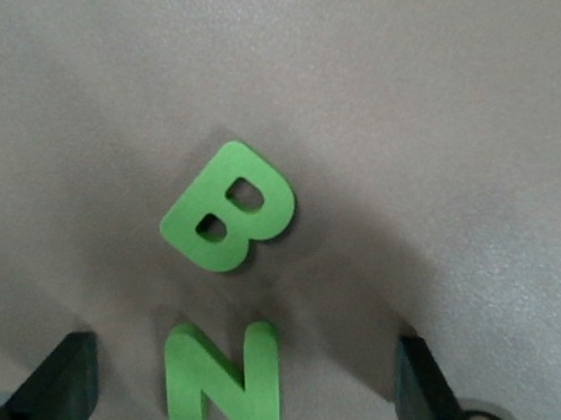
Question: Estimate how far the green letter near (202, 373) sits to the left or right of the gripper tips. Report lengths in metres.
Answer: Left 0.010 m

